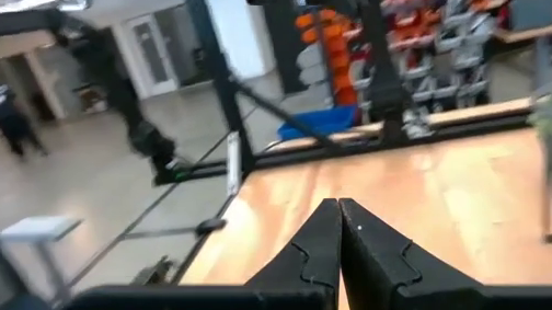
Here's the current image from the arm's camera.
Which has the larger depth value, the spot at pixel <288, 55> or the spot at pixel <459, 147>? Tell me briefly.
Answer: The spot at pixel <288, 55> is further away.
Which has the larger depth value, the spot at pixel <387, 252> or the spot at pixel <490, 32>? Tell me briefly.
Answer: The spot at pixel <490, 32> is further away.
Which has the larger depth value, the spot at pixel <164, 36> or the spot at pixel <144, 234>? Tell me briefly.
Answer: The spot at pixel <164, 36> is further away.
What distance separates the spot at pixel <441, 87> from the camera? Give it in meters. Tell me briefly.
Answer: 2.48 metres or so.
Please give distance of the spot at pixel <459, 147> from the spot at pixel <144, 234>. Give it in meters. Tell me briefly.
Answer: I get 2.71 metres.
